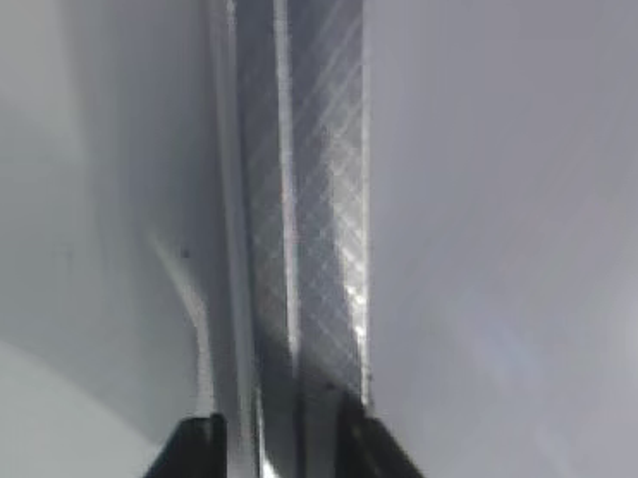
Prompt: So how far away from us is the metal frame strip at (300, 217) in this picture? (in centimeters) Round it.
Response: Close to 11 cm.

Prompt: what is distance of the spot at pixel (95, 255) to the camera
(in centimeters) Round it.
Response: It's about 11 cm away.

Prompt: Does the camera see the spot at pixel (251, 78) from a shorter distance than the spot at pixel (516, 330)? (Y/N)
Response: Y.

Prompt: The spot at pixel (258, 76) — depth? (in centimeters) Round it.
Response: 10 cm, roughly.

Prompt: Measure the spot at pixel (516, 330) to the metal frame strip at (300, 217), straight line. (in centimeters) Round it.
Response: That's roughly 4 cm.

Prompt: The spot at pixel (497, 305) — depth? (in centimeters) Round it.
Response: Around 13 cm.

